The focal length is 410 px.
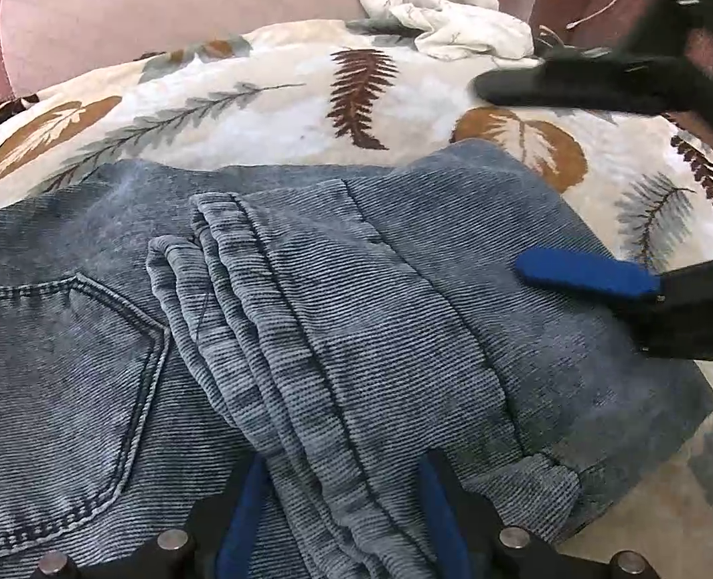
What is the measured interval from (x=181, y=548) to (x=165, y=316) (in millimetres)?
82

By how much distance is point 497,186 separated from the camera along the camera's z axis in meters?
0.178

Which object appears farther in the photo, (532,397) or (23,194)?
(23,194)

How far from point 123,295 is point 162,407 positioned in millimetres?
49

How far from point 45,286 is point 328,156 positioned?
169 millimetres

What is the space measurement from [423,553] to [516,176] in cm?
17.0

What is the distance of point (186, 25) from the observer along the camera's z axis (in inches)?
14.48

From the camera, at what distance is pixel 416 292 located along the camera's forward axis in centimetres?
13.5

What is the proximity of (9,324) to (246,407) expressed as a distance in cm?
10.5

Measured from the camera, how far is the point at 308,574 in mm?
87

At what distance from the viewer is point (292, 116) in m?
0.270

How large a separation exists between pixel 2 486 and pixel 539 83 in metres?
0.195

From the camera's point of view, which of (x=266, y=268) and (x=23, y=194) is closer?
(x=266, y=268)

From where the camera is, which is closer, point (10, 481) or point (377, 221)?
point (10, 481)

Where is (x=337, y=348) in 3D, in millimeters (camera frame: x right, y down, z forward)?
(-5, 16, 114)

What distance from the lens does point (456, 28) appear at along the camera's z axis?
0.392 m

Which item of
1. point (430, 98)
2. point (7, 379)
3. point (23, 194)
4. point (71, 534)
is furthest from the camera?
point (430, 98)

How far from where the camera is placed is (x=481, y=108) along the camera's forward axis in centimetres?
31.5

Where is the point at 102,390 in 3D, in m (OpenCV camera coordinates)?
(-0.080, 0.029, 0.109)

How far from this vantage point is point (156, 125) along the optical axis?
260 mm

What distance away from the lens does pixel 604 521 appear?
0.371ft

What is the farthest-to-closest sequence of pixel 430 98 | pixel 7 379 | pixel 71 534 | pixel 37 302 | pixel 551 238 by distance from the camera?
pixel 430 98
pixel 551 238
pixel 37 302
pixel 7 379
pixel 71 534

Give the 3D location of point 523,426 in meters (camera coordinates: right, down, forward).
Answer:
(0.053, 0.041, 0.117)
